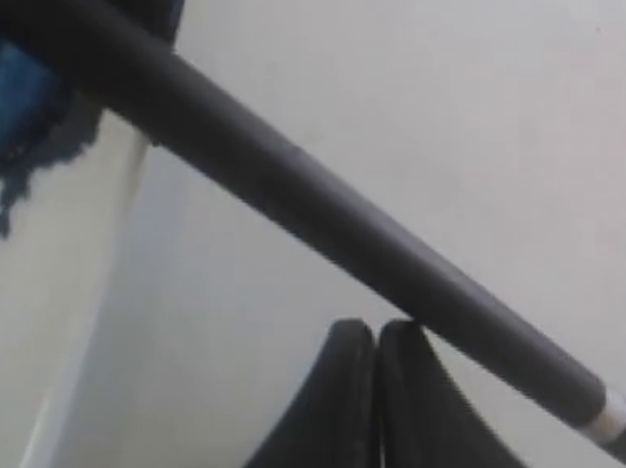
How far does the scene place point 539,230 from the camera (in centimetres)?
17.4

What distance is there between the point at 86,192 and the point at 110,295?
0.03 meters

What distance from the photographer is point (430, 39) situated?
15.8 centimetres

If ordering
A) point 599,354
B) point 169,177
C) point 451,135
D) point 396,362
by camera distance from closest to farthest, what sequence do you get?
point 396,362
point 169,177
point 451,135
point 599,354

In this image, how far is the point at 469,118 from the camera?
16.4 centimetres

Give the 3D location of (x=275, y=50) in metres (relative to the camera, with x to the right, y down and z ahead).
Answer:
(-0.007, -0.034, 0.143)

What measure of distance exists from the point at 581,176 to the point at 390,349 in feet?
0.31

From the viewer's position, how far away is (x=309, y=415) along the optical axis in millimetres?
91

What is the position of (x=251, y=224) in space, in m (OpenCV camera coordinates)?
(-0.011, -0.002, 0.144)

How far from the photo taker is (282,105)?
0.476 feet

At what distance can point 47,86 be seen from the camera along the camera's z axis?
0.12m

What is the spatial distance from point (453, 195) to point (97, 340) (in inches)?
2.94

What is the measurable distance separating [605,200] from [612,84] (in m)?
0.03

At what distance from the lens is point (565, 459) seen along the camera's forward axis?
18.2cm

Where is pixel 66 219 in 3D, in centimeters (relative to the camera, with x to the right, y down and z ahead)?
(-3.5, -0.2, 11.5)

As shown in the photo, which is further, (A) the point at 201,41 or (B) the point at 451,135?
(B) the point at 451,135

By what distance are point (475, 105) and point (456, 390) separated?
84 millimetres

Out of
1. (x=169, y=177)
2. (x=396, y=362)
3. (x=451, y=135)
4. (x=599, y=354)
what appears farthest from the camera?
(x=599, y=354)

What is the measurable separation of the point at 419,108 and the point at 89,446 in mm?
86

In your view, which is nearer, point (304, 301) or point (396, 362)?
point (396, 362)

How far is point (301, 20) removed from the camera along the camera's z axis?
145mm

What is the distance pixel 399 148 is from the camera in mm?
157

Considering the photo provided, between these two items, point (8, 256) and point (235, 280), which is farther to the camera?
point (235, 280)
